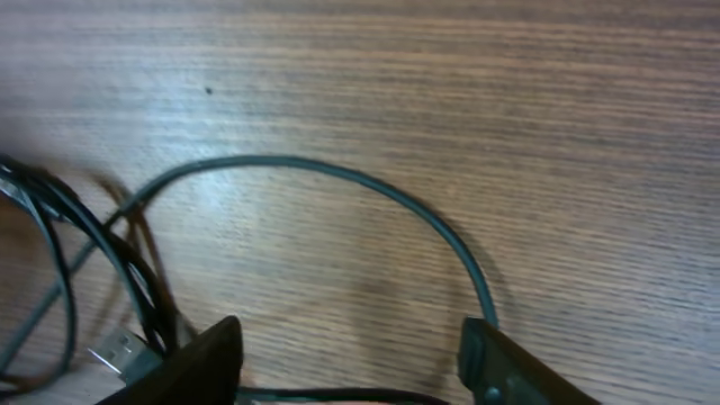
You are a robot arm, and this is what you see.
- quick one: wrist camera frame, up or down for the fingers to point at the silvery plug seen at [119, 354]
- Move down in the image.
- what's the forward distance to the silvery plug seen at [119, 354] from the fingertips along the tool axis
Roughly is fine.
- 29 millimetres more.
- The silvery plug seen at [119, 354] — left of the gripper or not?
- yes
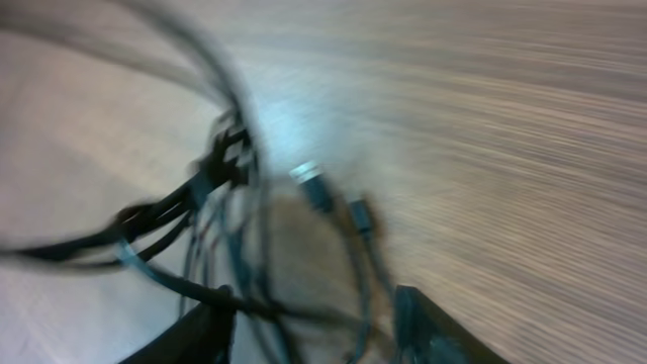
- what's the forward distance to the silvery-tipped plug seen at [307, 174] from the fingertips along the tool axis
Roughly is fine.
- 121 millimetres more.
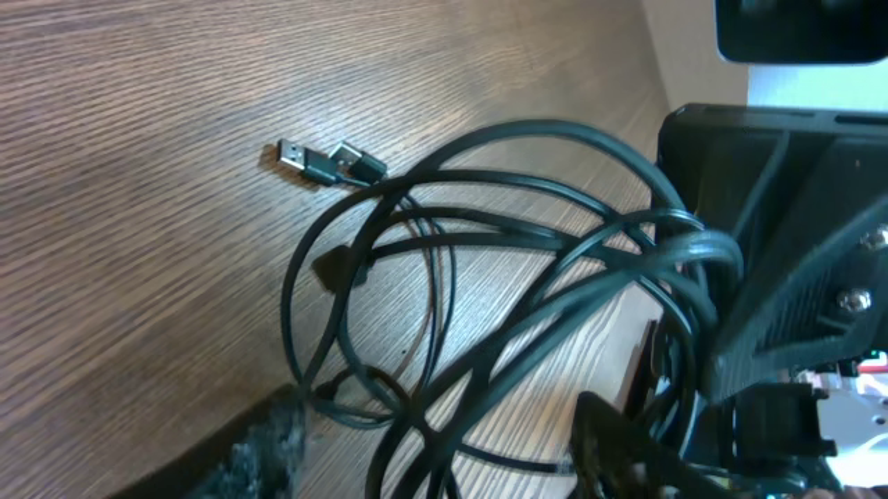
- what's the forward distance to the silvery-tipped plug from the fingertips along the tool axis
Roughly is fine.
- 138 millimetres more.
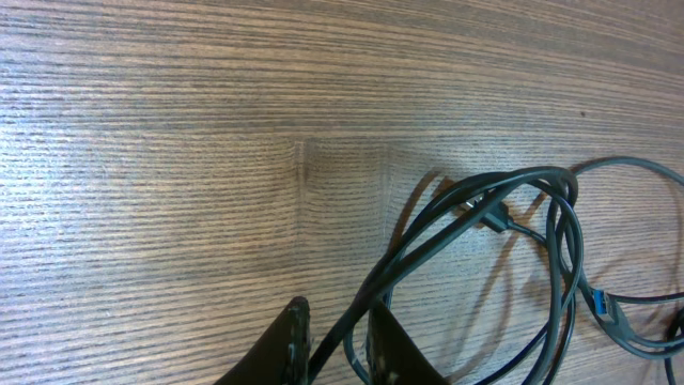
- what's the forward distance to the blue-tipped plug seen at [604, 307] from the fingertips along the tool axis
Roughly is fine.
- 79 millimetres more.
